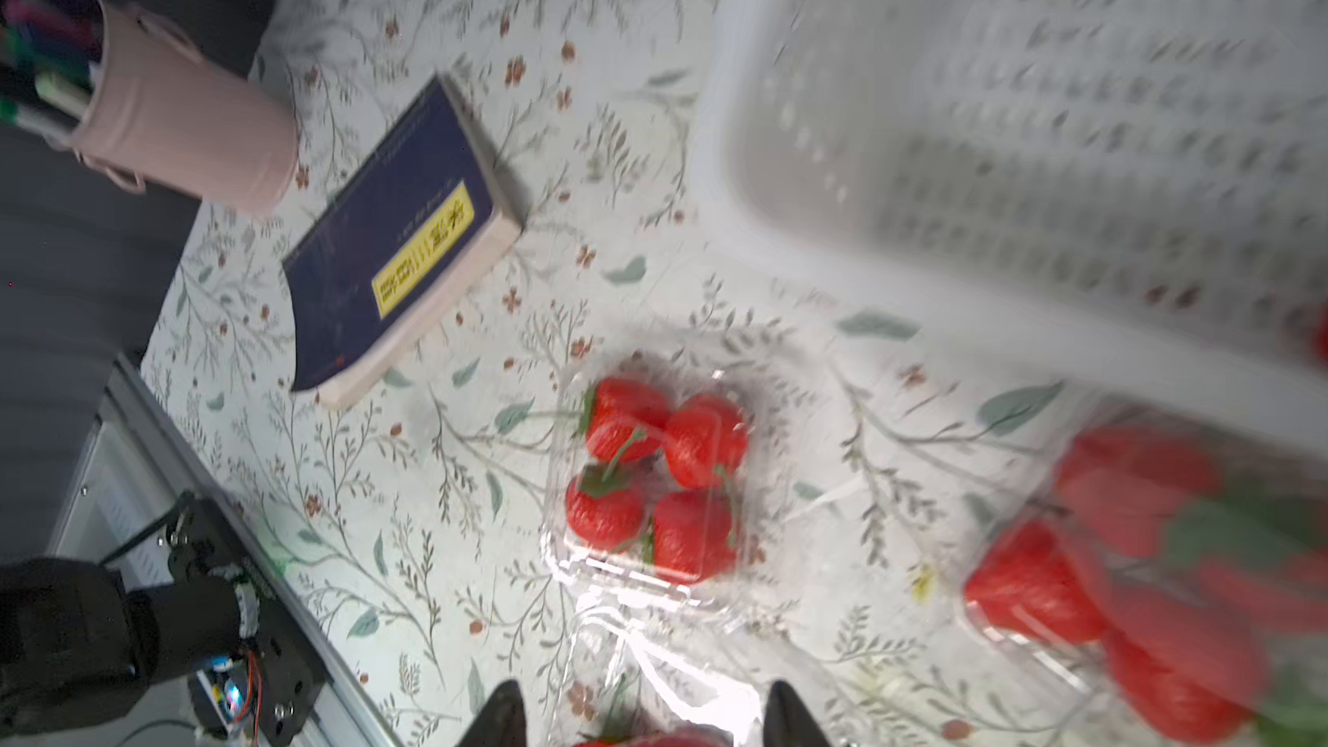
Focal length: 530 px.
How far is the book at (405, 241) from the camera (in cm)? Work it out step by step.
Actual span ~ 18.8 cm
Edge pixels: (292, 377), (480, 152)
Span in the image = sqrt((480 - 292)**2 + (377 - 152)**2) = 293 px
Depth = focal length * actual span / span in the image = 530 * 18.8 / 293 = 34.0 cm
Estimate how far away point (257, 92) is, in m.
0.401
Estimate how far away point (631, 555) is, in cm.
24.4
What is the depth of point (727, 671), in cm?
25.1
